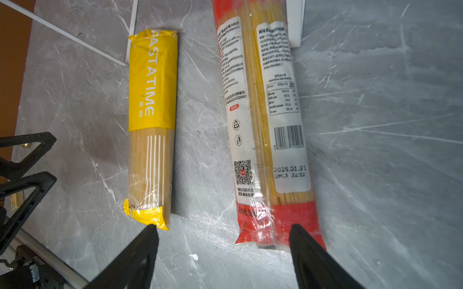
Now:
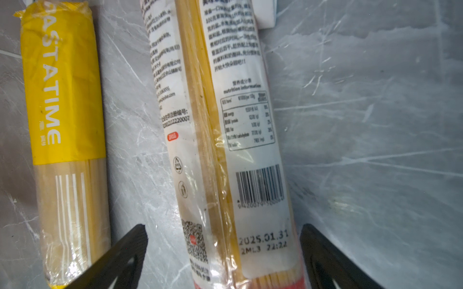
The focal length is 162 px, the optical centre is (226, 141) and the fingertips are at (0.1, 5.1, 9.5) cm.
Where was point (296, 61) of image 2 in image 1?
[313, 67]
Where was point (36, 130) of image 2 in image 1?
[136, 107]
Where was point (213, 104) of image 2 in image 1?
[261, 88]
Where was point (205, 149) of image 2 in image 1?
[255, 114]
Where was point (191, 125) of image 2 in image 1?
[247, 100]
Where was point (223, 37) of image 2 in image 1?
[270, 51]
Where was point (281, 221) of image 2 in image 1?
[302, 160]
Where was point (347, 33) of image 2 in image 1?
[347, 51]
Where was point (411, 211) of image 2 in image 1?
[390, 162]
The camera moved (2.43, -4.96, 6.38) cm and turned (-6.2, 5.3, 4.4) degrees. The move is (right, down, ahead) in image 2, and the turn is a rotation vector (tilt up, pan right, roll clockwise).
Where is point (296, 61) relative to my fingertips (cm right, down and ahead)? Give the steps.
In image 1: (313, 67)
Lens distortion: small, but non-square pixels can throw off triangulation
Depth by eye ≈ 11.3 cm
Right of the camera ≈ 4.9 cm
Down from the camera ≈ -5.2 cm
From the fingertips = (right, down, depth) − fingertips = (4.9, -5.2, 11.3) − (0.1, 5.1, 9.5) = (4.8, -10.3, 1.8) cm
Between the fingers? no
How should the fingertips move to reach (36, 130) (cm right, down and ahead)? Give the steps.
In image 1: (136, 107)
Lens distortion: small
With the camera's turn undone = (136, 107) rotated by (6.2, -5.3, -4.4) degrees = (109, 94)
Parallax in x = 109 − 36 = 73 px
Pixels from centre = 109 − 226 = -117 px
Depth = (focal length × move right − pixels from centre × move ahead) / parallax = (162 × 2.43 − (-117) × 6.38) / 73 = (393.66 − (-746.46)) / 73 = 1140.12 / 73 = 15.6 cm
Right of the camera = (x − centre x) × depth / focal length = (36 − 226) × 15.6 / 162 = -18.3 cm
Down from the camera = (y − centre y) × depth / focal length = (130 − 141) × 15.6 / 162 = -1.1 cm
From the fingertips = (right, down, depth) − fingertips = (-18.3, -1.1, 15.6) − (0.1, 5.1, 9.5) = (-18.4, -6.2, 6.1) cm
Between the fingers? no
